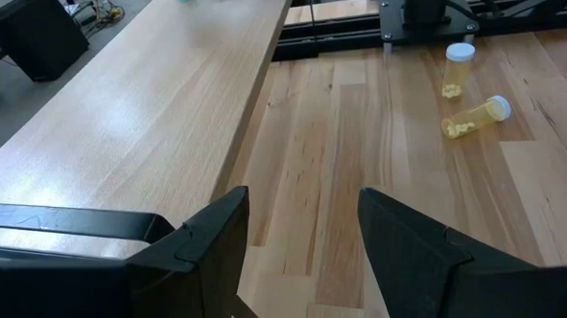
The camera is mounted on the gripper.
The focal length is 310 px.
Q1. If one arm comes in from the left edge of the photo and another from the right, which arm is farther from the yellow bottle at (493, 111), right or left?
Options: right | left
A1. left

Q2. After turning the picture upside down, would the yellow bottle at (493, 111) end up nearer the top edge than the white cap at (461, 50)?
Options: no | yes
A2. yes

Q3. Measuring the gap starting at the gripper and ending at the yellow bottle at (493, 111), which direction would the ruler point, from the camera's view, right or left?
Options: right | left
A3. right

